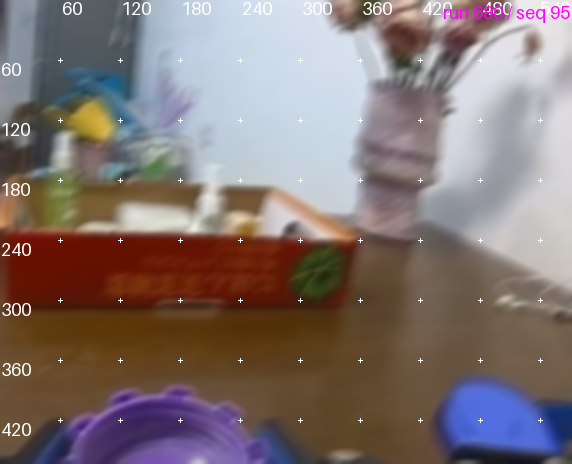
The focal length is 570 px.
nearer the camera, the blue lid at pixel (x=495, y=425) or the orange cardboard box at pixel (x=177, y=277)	The blue lid
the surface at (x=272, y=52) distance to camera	66.4 inches
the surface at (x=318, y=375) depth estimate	16.5 inches
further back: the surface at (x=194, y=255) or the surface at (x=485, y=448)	The surface at (x=194, y=255)
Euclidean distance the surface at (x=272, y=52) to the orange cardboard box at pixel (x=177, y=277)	53.2 inches
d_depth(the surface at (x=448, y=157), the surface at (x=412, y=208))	6.9 inches
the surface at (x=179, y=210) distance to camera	26.2 inches
